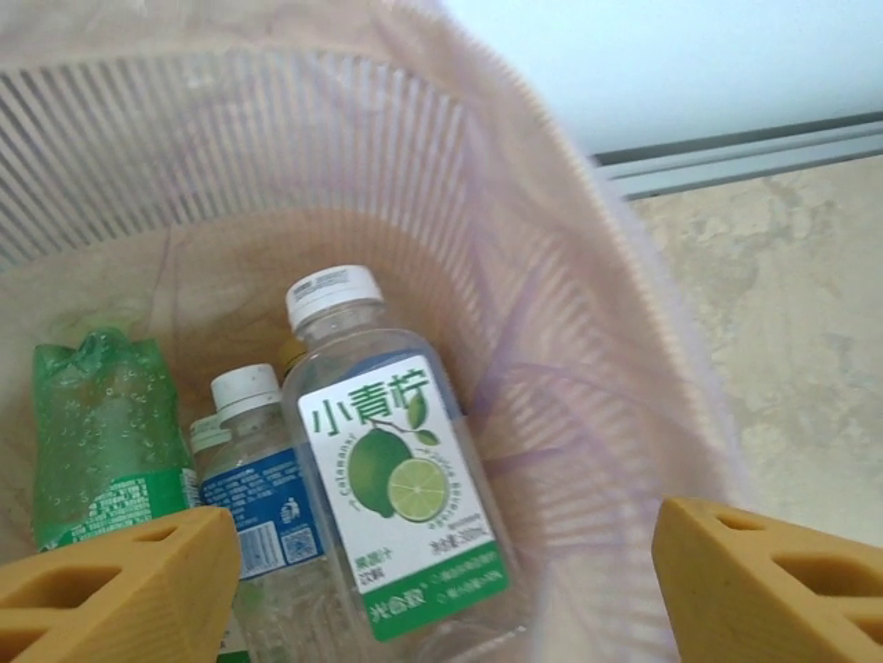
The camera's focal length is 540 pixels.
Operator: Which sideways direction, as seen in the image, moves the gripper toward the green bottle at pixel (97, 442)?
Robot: left
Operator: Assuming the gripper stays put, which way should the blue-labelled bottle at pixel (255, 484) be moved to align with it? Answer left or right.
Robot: right
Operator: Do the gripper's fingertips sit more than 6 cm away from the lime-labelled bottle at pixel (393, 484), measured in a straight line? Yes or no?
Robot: Yes
